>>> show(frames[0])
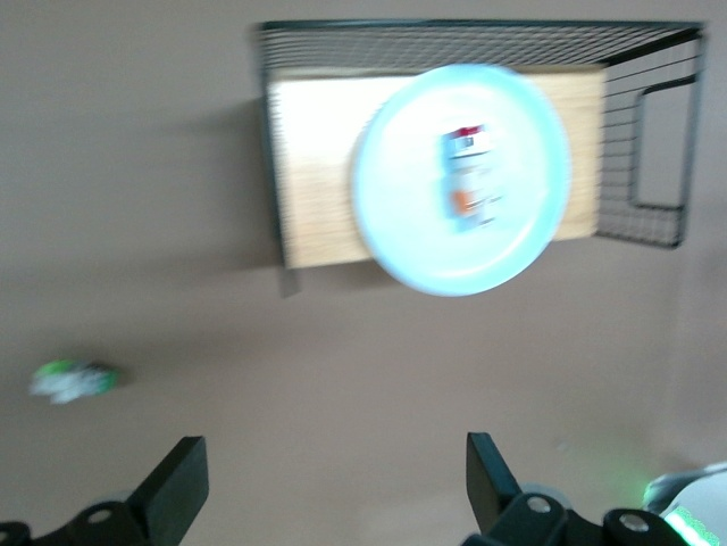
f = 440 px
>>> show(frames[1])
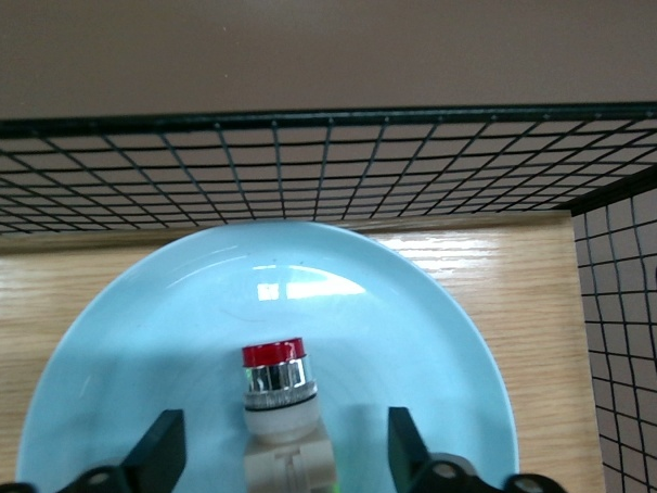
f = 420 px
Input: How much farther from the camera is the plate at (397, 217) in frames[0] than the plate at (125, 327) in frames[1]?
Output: 0.191 m
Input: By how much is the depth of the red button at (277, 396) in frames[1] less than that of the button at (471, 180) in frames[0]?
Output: 0.204 m
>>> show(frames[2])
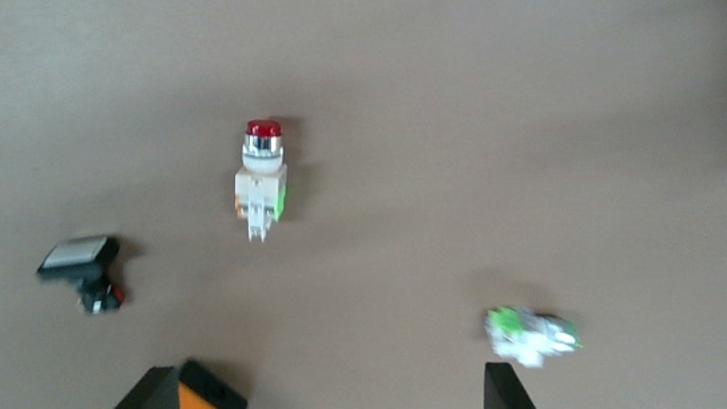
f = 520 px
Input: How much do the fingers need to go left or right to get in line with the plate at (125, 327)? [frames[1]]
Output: 0.066 m left
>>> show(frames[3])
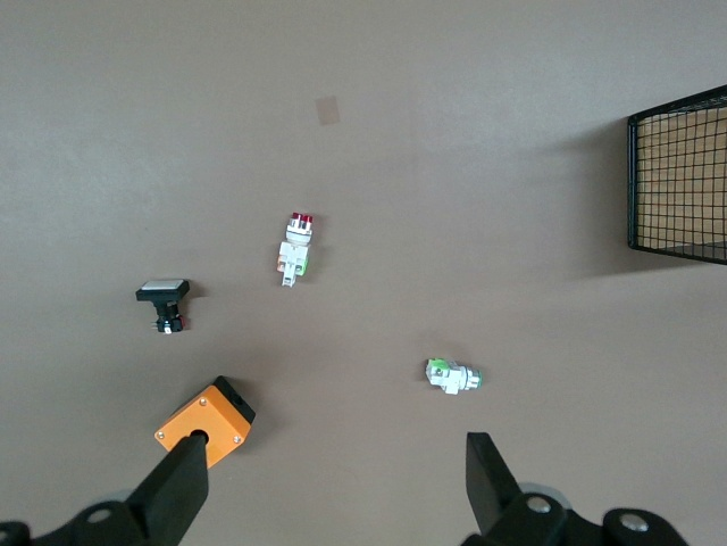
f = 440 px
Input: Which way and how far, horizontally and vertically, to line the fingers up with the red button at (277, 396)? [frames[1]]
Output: 0.003 m left, then 0.016 m up
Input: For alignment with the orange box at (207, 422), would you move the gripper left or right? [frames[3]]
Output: left
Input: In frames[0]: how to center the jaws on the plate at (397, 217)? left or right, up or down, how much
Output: 0.034 m right, then 0.094 m up
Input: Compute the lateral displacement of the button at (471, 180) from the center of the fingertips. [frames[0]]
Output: 0.093 m right
